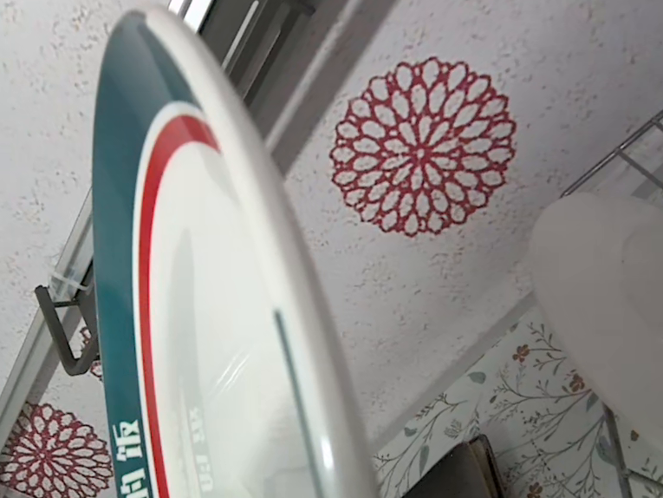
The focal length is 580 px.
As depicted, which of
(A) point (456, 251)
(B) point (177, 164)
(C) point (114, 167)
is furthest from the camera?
(A) point (456, 251)

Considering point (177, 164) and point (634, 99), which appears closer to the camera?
point (177, 164)

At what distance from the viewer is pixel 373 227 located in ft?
2.018

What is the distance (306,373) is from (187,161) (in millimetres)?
98

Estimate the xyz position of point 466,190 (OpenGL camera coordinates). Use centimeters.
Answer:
(12.7, 5.3, -59.6)

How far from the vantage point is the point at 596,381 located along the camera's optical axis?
293mm

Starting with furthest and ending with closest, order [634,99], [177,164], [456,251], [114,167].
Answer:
[456,251], [634,99], [114,167], [177,164]

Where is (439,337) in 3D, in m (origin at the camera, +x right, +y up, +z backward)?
(0.118, -0.095, -0.689)

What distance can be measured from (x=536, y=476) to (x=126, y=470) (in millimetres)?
386

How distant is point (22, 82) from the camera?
1.684 ft

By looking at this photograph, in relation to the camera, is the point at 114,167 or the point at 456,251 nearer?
the point at 114,167

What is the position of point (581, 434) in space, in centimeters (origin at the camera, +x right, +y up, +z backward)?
(19.0, -13.6, -48.2)

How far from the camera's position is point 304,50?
1.699 ft

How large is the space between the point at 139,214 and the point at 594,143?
0.500 metres

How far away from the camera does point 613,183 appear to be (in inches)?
23.20

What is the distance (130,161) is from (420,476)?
541mm

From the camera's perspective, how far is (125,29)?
12.4cm

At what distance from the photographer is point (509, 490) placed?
514 millimetres

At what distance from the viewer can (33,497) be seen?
0.834 m

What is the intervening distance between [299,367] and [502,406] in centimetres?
54.7

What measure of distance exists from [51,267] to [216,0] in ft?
1.131

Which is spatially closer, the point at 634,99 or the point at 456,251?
the point at 634,99

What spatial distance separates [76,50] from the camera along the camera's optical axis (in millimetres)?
501
